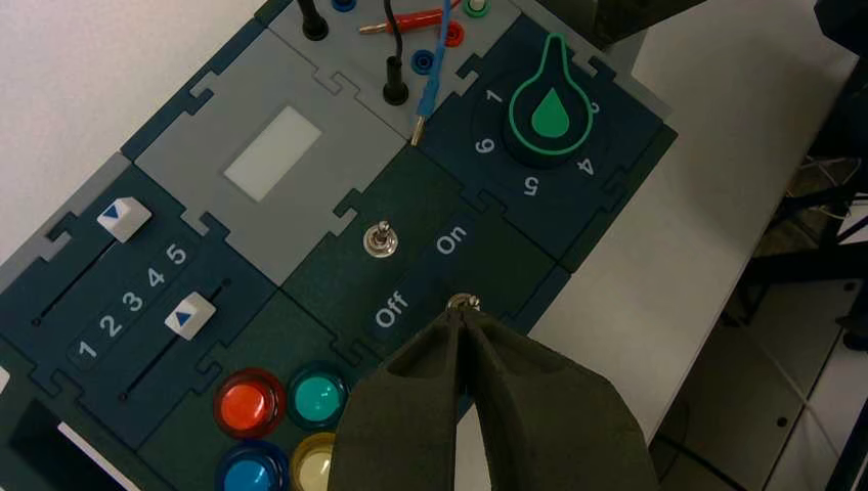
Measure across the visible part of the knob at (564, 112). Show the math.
Physical size ≈ 4.1 cm
Edge pixels: (519, 84), (589, 128)
Apparent size = √((589 - 519)² + (128 - 84)²) = 83 px
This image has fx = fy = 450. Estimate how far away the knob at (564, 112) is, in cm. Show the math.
Depth = focal length · physical size / apparent size = 450 · 4.1 / 83 = 22.2 cm
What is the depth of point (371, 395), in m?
0.081
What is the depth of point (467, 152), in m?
0.234
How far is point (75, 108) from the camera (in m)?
0.321
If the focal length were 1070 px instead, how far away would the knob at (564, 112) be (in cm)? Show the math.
Depth = focal length · physical size / apparent size = 1070 · 4.1 / 83 = 52.9 cm
